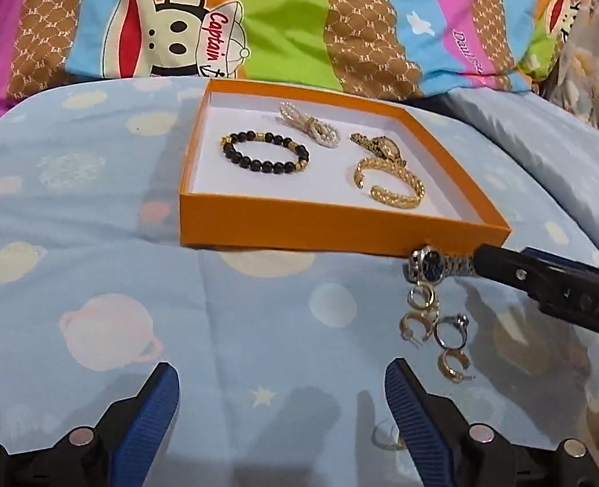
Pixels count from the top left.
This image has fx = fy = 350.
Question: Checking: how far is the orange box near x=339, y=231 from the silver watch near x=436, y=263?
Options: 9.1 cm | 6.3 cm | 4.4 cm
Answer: 6.3 cm

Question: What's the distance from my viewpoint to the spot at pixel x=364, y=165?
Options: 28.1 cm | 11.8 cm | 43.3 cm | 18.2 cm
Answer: 28.1 cm

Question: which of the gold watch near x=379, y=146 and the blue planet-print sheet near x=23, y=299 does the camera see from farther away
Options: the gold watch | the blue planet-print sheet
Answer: the gold watch

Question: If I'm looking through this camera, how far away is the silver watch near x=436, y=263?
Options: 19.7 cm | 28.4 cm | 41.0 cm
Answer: 19.7 cm

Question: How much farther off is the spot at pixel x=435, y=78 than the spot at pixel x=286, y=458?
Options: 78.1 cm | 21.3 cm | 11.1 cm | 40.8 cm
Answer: 40.8 cm

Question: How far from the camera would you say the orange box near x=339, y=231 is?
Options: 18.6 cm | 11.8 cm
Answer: 18.6 cm

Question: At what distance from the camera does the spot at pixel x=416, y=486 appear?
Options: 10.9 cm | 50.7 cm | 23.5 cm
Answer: 10.9 cm

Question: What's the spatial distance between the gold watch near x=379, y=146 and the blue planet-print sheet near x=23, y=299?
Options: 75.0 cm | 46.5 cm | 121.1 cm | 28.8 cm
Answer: 28.8 cm

